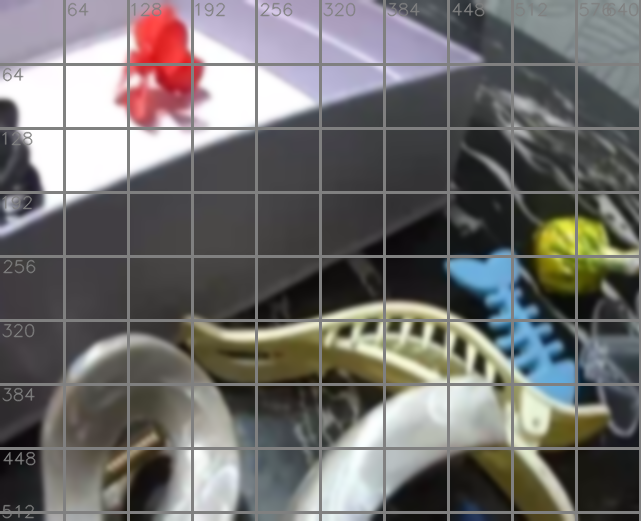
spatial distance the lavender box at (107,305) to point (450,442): 0.079 metres
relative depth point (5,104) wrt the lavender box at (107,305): 0.072 metres
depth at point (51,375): 0.112 metres
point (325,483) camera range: 0.084 metres
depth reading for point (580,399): 0.137 metres
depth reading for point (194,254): 0.122 metres
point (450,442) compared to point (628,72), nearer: point (450,442)
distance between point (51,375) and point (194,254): 0.045 metres
